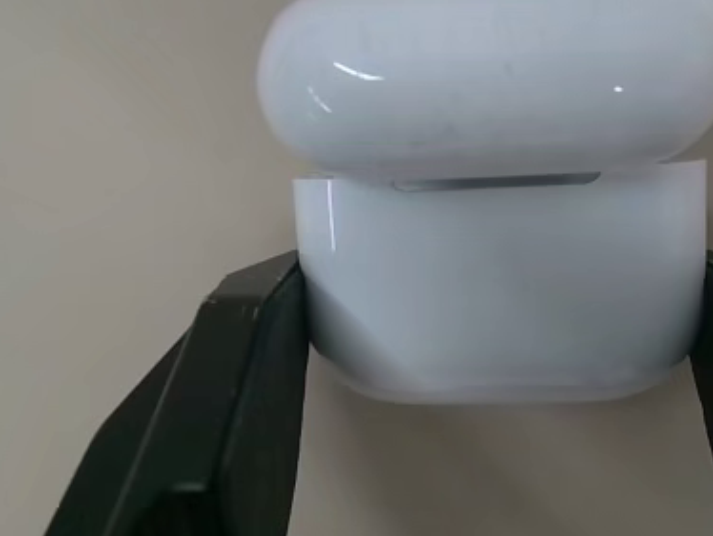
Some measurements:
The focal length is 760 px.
Q1. Is distance camera to the surface at (x=305, y=279) smaller than 0.04m?
A1. No.

Q2. What is the direct line distance between the surface at (x=609, y=153) and the surface at (x=408, y=504)? In m, please. No need to be exact. Reply in plain English.
A2. It's about 0.05m.

Q3. How far does the camera sit from the surface at (x=441, y=262)? In m, please. No need to be exact. Reply in plain English.
A3. Roughly 0.08m from the viewpoint.

Q4. Judging from the image, how far is the surface at (x=601, y=363) from the surface at (x=305, y=279)? In m, please. No need to be exact. Reply in plain English.
A4. Around 0.04m, point to point.

Q5. Less than 0.05m from the camera: is that where the surface at (x=408, y=504) is?
A5. No.

Q6. Estimate the distance from the camera to the surface at (x=694, y=27). In m, please. No need to be exact. Reply in plain English.
A6. Depth: 0.07m.

